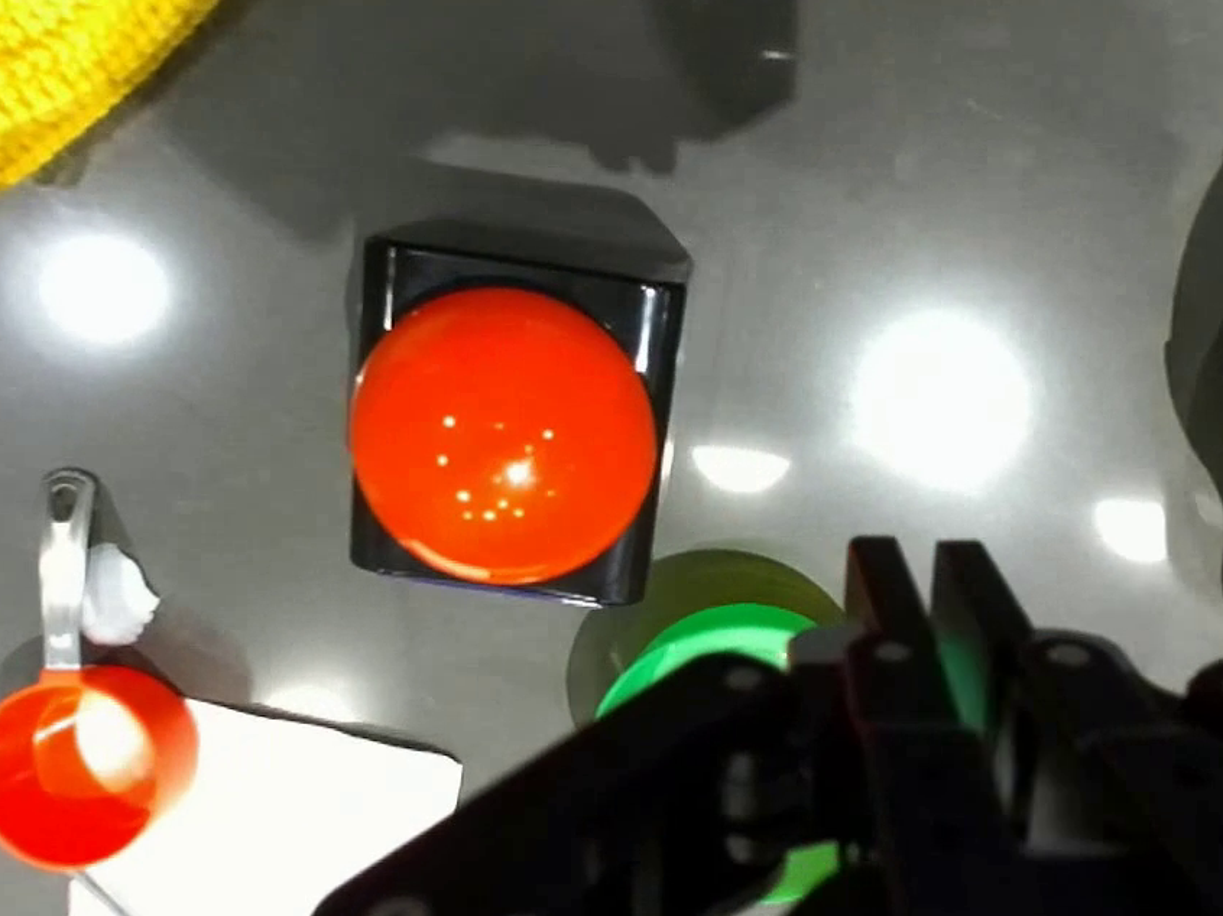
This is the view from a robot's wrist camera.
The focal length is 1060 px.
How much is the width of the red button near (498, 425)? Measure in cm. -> 8.7 centimeters or so.
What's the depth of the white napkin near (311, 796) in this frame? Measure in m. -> The depth is 0.454 meters.
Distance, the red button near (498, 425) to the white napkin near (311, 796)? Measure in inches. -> I get 10.0 inches.
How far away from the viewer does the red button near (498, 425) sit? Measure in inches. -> Around 11.1 inches.
